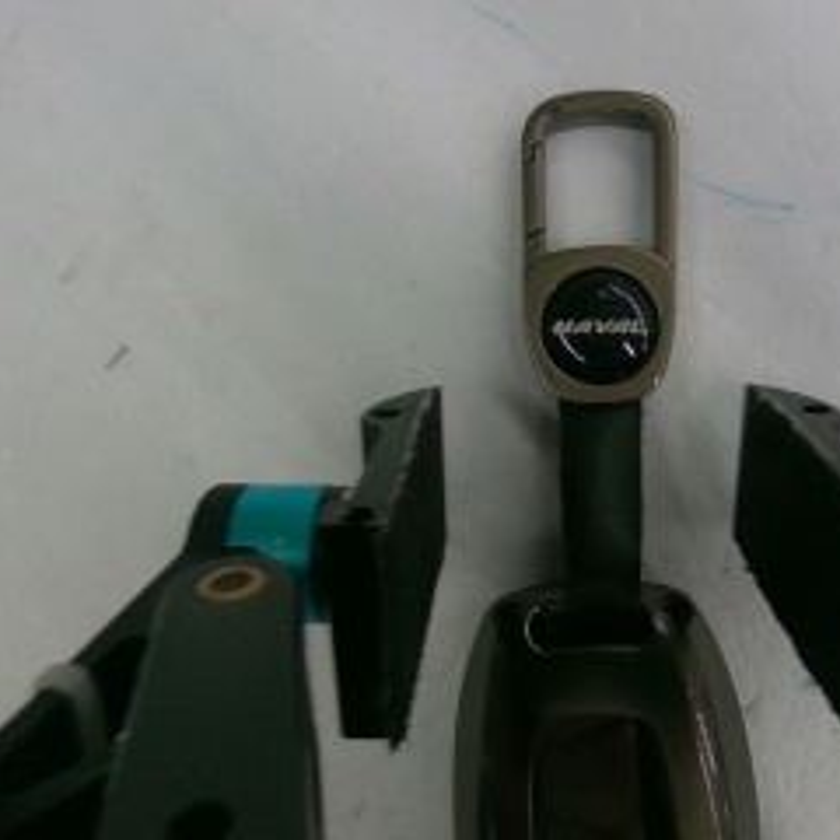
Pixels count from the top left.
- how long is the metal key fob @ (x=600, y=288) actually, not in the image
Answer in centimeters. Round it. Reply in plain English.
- The true length of the metal key fob @ (x=600, y=288), not its pixel size, is 4 centimeters.
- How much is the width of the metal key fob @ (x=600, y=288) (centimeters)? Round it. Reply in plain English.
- To grasp the metal key fob @ (x=600, y=288), the gripper must open about 2 centimeters.
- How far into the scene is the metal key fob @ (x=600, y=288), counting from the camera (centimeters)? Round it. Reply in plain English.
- The camera sees the metal key fob @ (x=600, y=288) at a depth of 10 centimeters.
